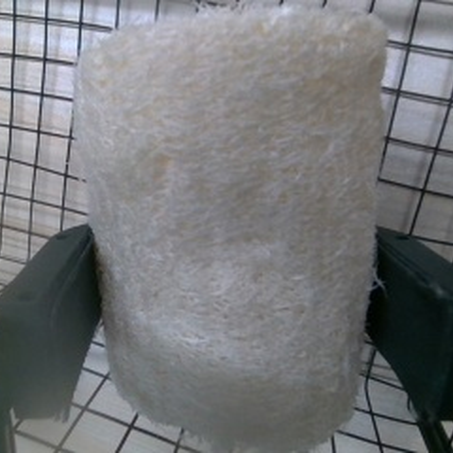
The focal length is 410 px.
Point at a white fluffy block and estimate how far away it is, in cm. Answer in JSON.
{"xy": [227, 112], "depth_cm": 5.4}
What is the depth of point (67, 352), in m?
0.07
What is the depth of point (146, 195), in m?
0.06
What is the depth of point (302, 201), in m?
0.06
